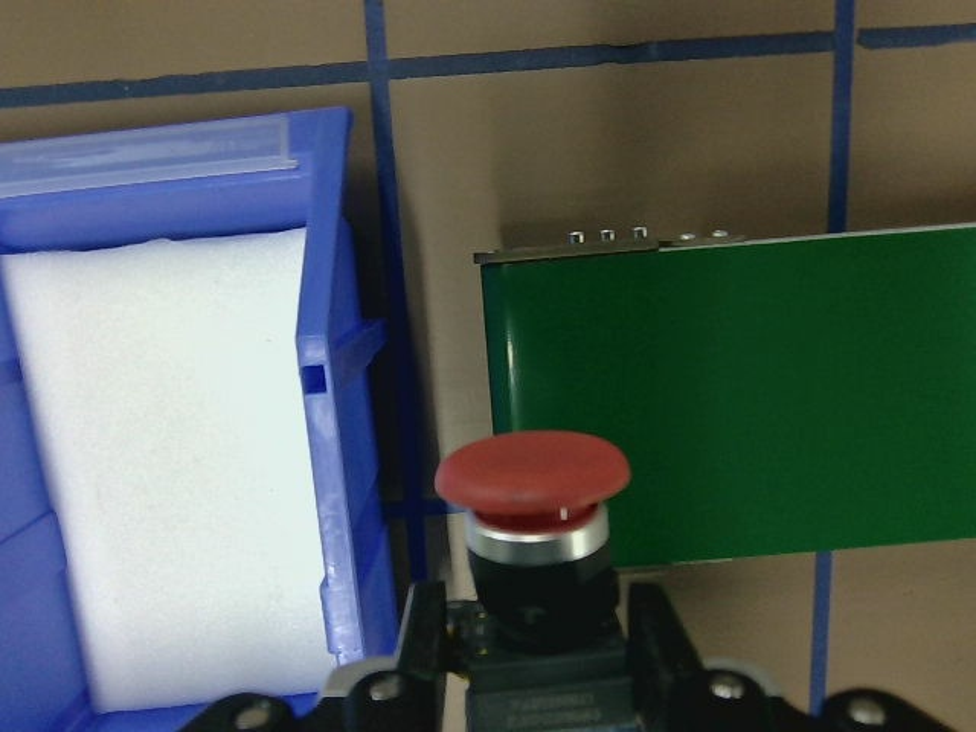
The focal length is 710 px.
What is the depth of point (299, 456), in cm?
38.7
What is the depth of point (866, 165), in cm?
36.8
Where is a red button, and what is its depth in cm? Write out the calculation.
Location: (526, 481)
Edges: (435, 480), (629, 480)
Apparent size = 629 - 435 = 194 px
Physical size ≈ 4.4 cm
Depth = focal length × physical size / apparent size = 710 × 4.4 / 194 = 16.1 cm
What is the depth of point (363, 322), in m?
0.362
